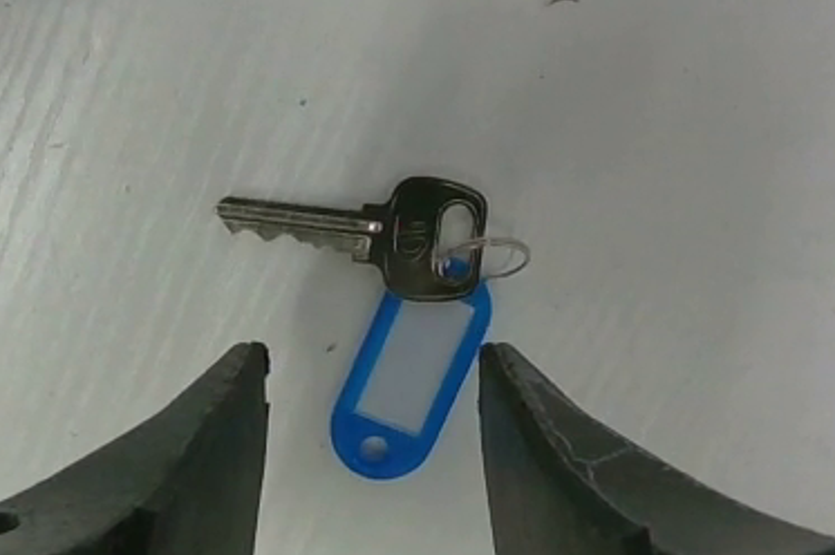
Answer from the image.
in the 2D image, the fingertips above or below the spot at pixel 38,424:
above
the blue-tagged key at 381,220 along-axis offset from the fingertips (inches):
1.2
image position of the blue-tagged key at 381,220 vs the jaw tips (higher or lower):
higher
